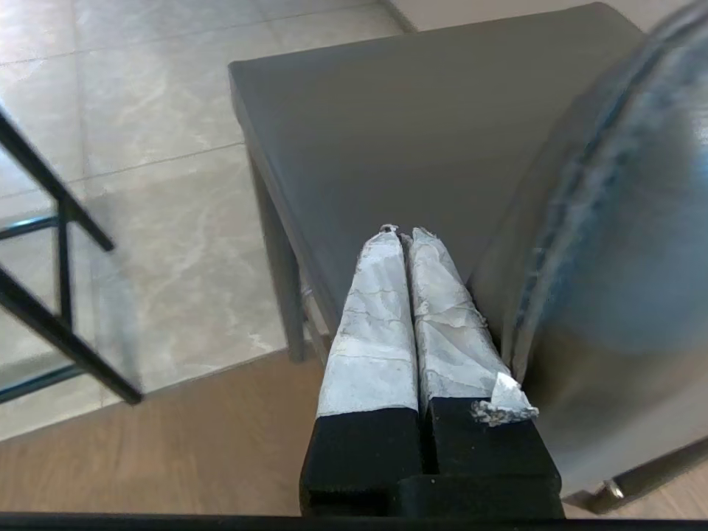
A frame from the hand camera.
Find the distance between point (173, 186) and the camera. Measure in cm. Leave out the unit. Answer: 117.1
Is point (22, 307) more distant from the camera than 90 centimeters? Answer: No
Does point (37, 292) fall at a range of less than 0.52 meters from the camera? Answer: No
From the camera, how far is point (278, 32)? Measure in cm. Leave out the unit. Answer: 162.1
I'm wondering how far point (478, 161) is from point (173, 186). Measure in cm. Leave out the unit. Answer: 97.3
